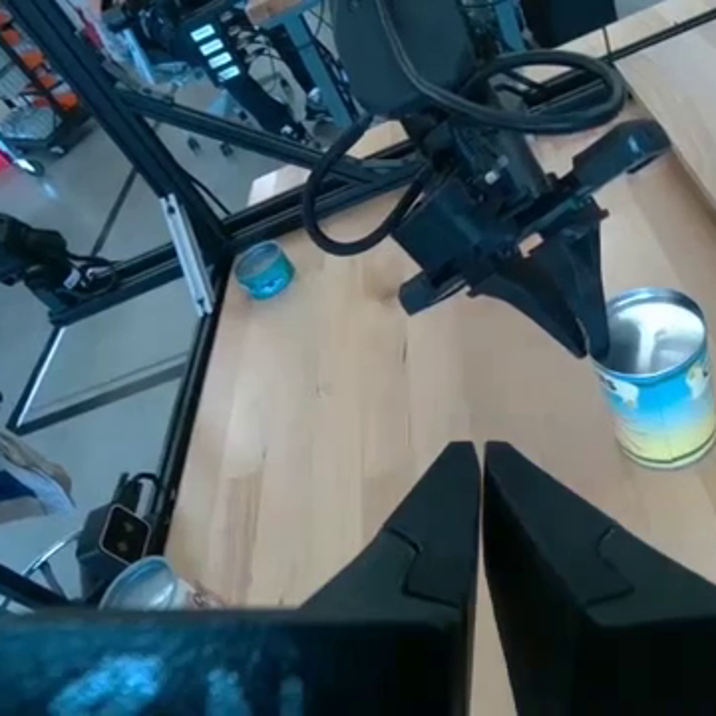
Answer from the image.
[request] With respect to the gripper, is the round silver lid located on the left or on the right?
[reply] right
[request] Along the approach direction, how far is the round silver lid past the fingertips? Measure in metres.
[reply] 0.237 m
